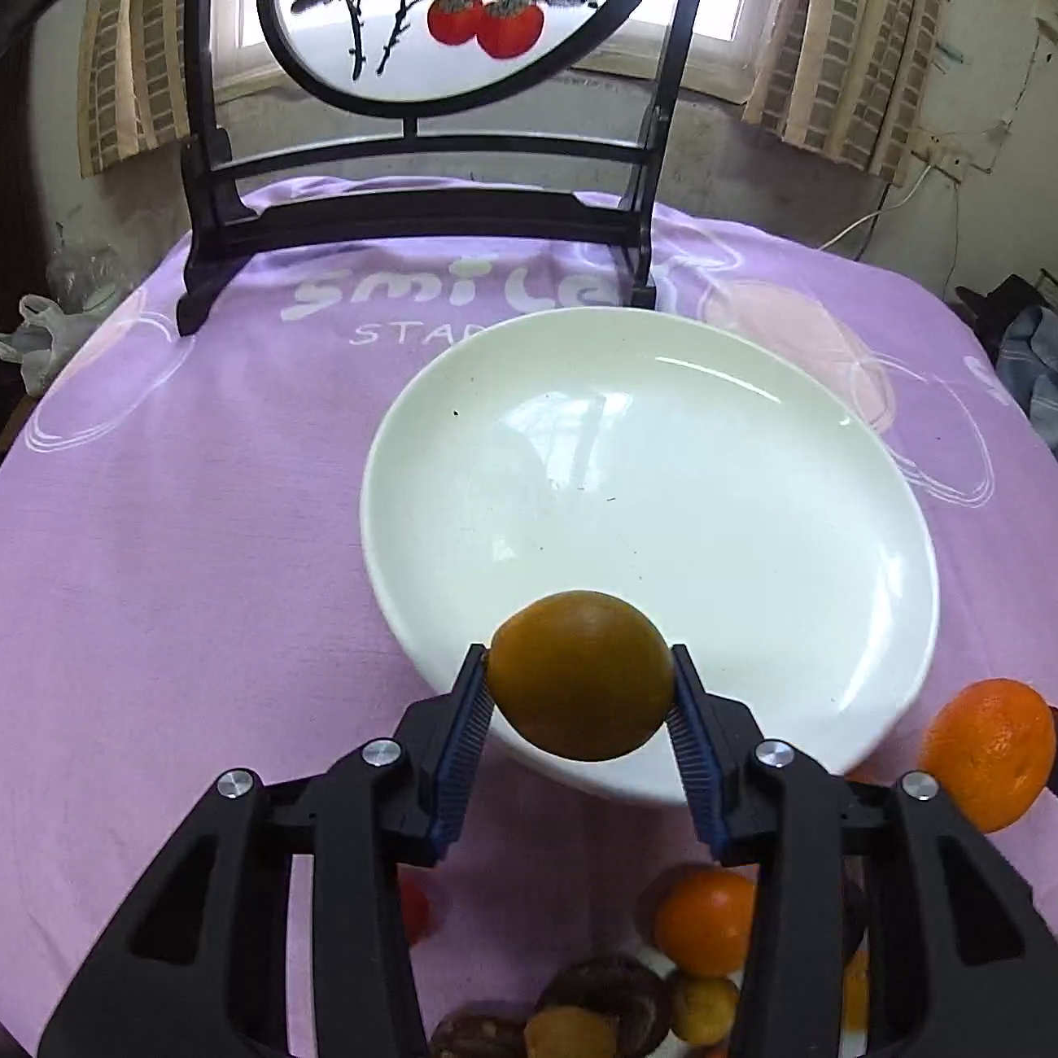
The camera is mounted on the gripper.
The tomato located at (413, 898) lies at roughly 4.6 in from the camera.
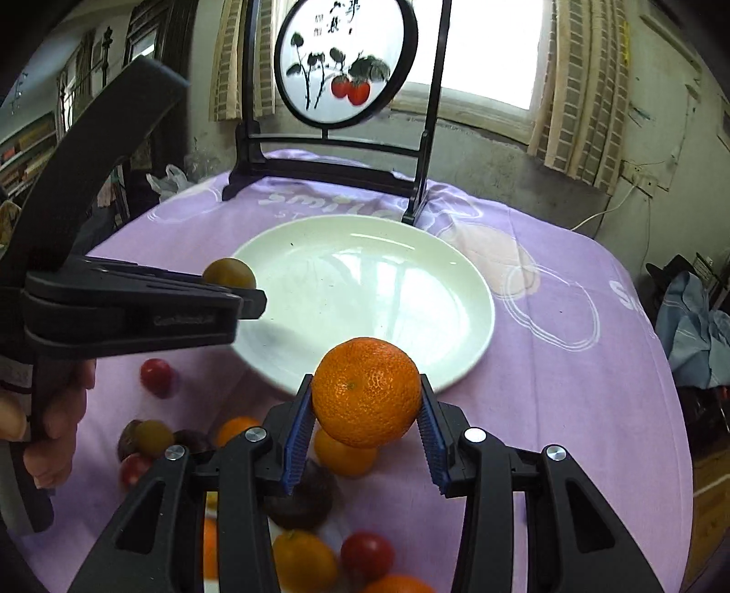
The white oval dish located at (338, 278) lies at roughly 11.4 in from the camera.
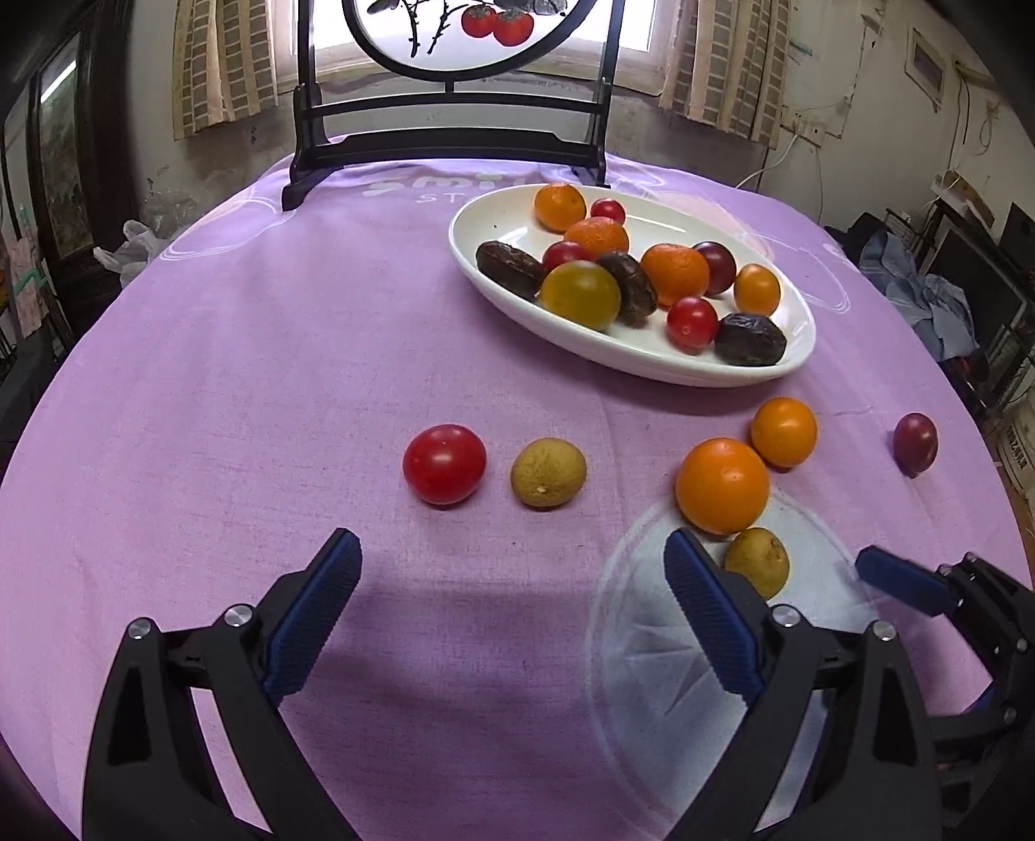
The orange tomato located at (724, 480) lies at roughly 5.1 in from the camera.
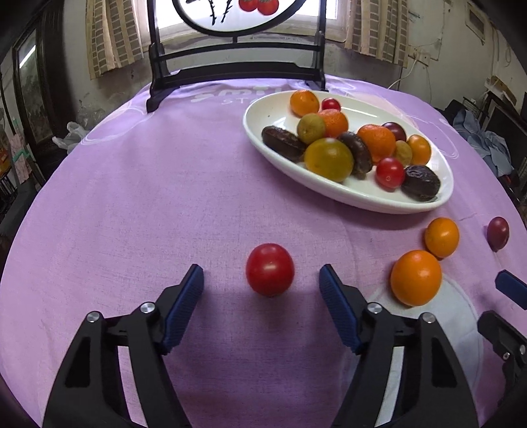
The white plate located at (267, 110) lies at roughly 9.5 in from the camera.
